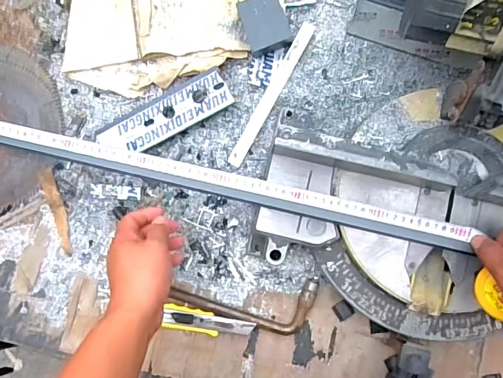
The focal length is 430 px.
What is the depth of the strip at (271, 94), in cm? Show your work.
Opposite edges: (310, 22), (231, 165)
Real span ~ 24.7 cm
Span in pixels = sqrt((310 - 231)**2 + (165 - 22)**2) = 163 px
Depth = focal length * real span / span in pixels = 430 * 24.7 / 163 = 65.2 cm
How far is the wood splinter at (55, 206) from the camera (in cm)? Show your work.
Opposite edges: (43, 171), (71, 253)
Real span ~ 13.3 cm
Span in pixels = sqrt((71 - 43)**2 + (253 - 171)**2) = 87 px
Depth = focal length * real span / span in pixels = 430 * 13.3 / 87 = 65.7 cm
